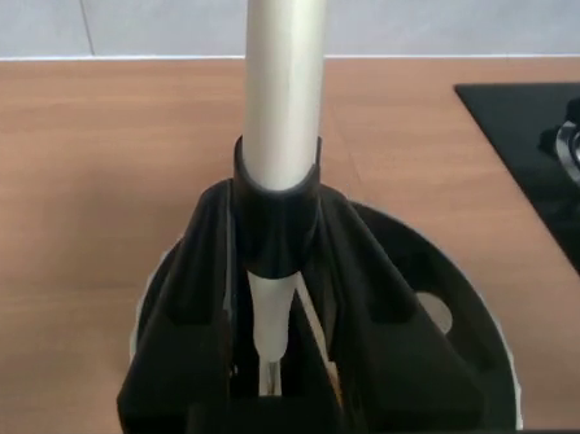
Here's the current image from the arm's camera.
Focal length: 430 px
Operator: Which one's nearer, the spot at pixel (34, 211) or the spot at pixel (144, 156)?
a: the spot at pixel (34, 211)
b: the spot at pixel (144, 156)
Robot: a
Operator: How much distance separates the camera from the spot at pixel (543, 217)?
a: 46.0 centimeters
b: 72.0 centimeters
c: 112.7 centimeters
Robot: a
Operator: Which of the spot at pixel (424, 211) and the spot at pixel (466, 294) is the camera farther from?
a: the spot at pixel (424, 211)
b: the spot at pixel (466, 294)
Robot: a
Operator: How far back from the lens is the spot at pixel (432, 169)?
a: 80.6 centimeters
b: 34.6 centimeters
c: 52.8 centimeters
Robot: c
